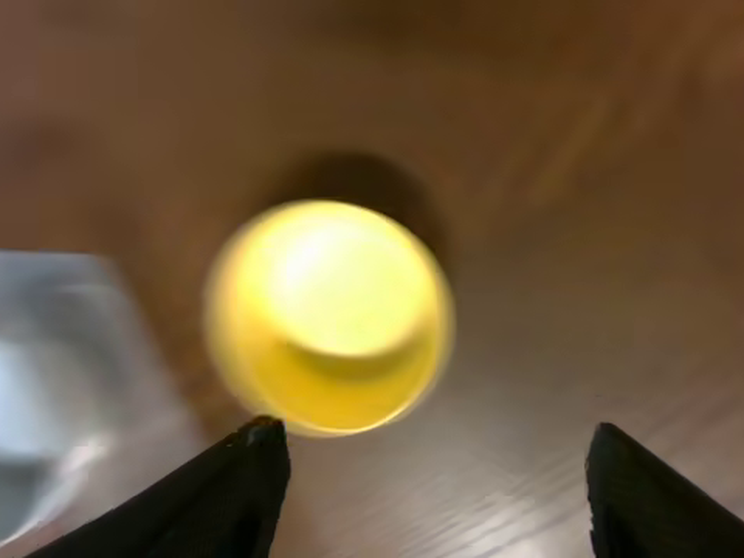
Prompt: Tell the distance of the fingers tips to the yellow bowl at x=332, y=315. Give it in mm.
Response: 203 mm

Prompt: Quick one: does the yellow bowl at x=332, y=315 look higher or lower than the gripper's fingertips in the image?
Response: higher

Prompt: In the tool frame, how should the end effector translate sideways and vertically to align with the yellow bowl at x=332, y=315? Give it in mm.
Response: 58 mm left, 69 mm down

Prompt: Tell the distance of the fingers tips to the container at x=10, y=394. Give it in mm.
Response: 342 mm

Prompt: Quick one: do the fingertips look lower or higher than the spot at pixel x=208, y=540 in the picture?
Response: higher

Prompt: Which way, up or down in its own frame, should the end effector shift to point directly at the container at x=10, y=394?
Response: down

